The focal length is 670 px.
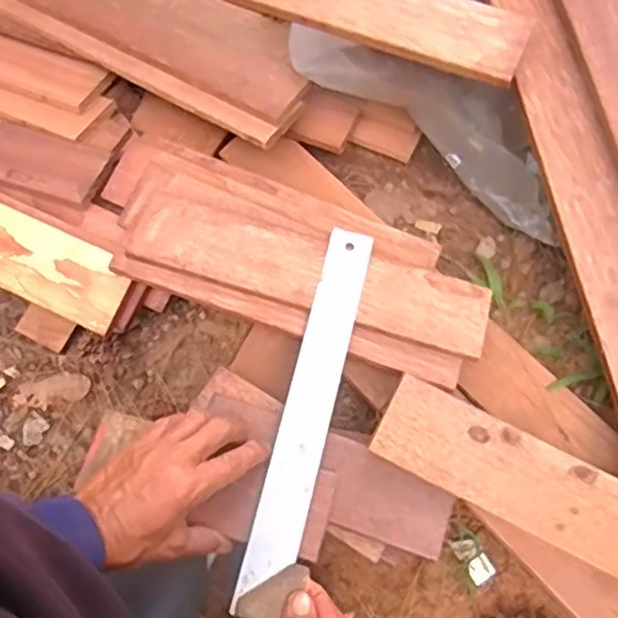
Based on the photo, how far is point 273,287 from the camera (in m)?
0.551

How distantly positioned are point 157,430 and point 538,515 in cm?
28.4

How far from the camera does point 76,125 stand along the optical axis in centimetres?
63.7

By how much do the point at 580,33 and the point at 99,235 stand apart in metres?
0.434

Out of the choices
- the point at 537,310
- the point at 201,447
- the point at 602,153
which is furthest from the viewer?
the point at 537,310

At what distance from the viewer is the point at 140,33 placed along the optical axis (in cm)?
63.4

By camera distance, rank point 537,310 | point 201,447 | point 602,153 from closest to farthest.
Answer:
point 201,447 → point 602,153 → point 537,310

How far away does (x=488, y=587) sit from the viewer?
1.782ft

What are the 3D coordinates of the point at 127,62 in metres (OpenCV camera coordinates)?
(-0.174, -0.237, 0.638)

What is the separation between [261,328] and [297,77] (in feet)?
0.780

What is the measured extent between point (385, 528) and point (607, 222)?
0.290 metres

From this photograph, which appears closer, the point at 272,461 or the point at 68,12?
the point at 272,461

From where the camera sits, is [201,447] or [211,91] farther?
[211,91]

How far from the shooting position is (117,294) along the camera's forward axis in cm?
56.9

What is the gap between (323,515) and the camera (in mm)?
499

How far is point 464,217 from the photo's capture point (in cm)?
66.6

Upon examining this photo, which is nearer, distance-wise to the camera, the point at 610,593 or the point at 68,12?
the point at 610,593

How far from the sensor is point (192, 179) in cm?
60.6

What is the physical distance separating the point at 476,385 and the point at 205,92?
0.362 m

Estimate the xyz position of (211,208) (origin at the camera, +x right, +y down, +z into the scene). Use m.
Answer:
(-0.084, -0.087, 0.575)

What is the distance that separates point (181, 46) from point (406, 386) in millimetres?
388

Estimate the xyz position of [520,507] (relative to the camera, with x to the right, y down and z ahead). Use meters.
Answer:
(0.154, 0.144, 0.491)

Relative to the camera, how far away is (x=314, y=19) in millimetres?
518
